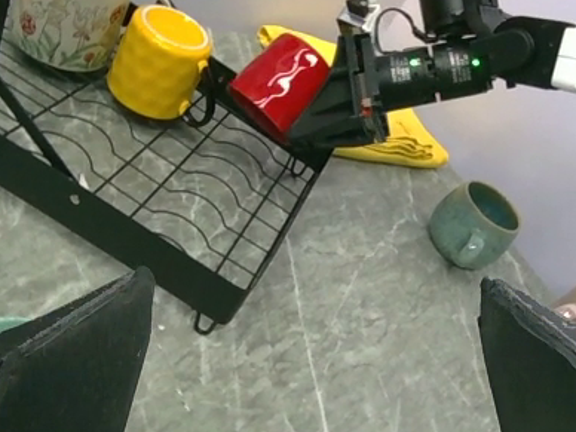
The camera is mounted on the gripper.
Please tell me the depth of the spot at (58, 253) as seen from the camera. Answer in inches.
From where the picture was taken, the spot at (58, 253) is about 19.5 inches away.
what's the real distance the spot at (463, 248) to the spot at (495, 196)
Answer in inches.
The actual distance between the spot at (463, 248) and the spot at (495, 196) is close to 4.1 inches.
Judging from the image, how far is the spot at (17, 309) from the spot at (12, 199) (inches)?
distance from the spot at (17, 309) to the spot at (12, 199) is roughly 4.3 inches
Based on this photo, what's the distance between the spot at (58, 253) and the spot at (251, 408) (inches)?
Measured point to point, the spot at (58, 253) and the spot at (251, 408) are 8.1 inches apart.
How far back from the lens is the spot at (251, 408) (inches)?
The camera is separated from the spot at (251, 408) by 18.8 inches.
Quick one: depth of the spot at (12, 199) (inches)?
The picture puts the spot at (12, 199) at a depth of 20.0 inches.
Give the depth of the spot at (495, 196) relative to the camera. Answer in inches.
From where the picture was taken, the spot at (495, 196) is about 30.0 inches away.
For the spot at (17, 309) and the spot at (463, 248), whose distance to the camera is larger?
Checking the spot at (17, 309) against the spot at (463, 248), the farther from the camera turns out to be the spot at (463, 248).
